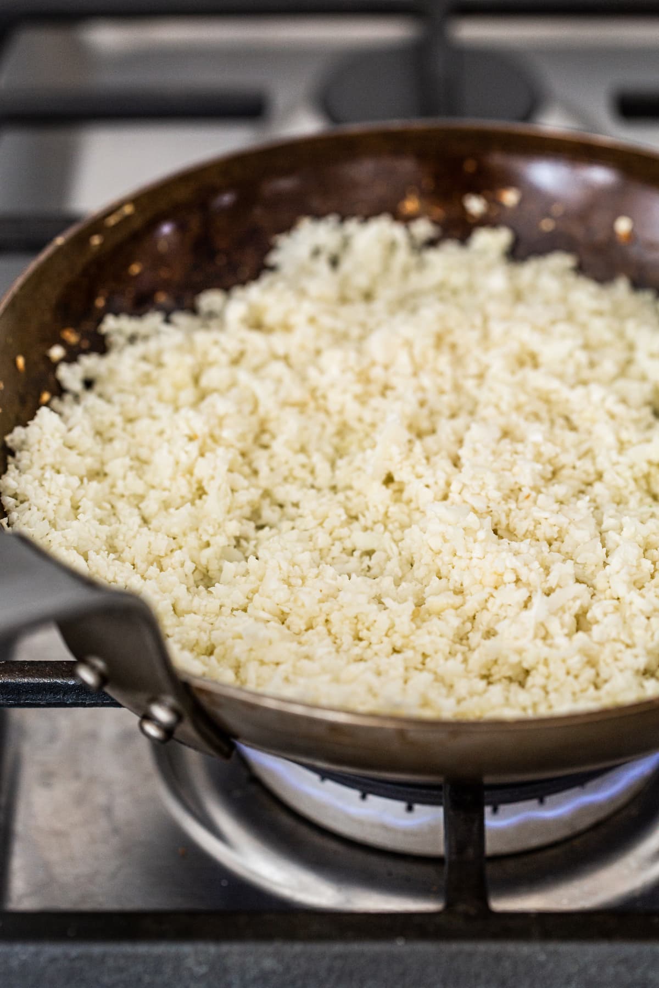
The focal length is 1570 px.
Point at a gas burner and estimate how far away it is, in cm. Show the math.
Pixel: (428, 89)
Edge pixels: (323, 87), (532, 85)
Apparent size = sqrt((532 - 323)**2 + (87 - 85)**2) = 209 px
Physical size ~ 10.3 cm
Depth = focal length * physical size / apparent size = 1570 * 10.3 / 209 = 77.4 cm
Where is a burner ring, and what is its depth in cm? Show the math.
Pixel: (436, 791)
Edge pixels: (302, 765), (604, 774)
Apparent size = sqrt((604 - 302)**2 + (774 - 765)**2) = 302 px
Physical size ~ 10.1 cm
Depth = focal length * physical size / apparent size = 1570 * 10.1 / 302 = 52.5 cm
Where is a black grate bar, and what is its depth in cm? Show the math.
Pixel: (464, 849)
Edge pixels: (462, 784), (467, 915)
Apparent size = sqrt((467 - 462)**2 + (915 - 784)**2) = 131 px
Physical size ~ 4.1 cm
Depth = focal length * physical size / apparent size = 1570 * 4.1 / 131 = 49.1 cm
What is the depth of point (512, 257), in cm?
69.2
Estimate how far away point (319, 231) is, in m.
0.68
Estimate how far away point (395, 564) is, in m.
0.54
